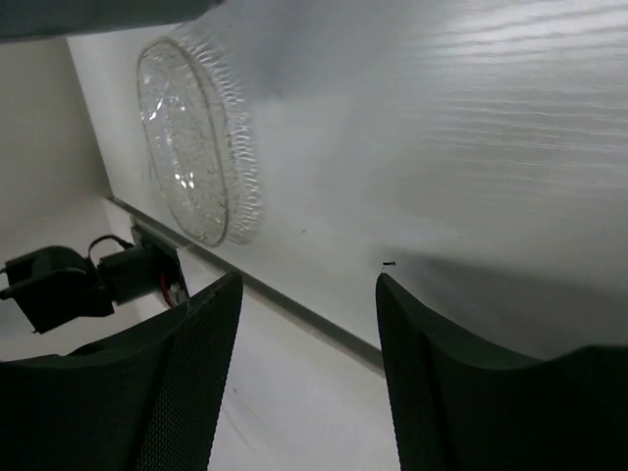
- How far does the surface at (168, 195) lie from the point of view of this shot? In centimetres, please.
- 40.3 centimetres.
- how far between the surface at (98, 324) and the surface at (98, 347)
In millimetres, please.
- 777 millimetres.
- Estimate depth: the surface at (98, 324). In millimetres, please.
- 736 millimetres.
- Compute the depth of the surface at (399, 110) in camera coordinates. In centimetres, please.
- 14.1 centimetres.
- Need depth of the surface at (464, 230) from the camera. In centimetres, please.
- 13.4 centimetres.
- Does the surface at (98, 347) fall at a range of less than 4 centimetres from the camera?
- No.
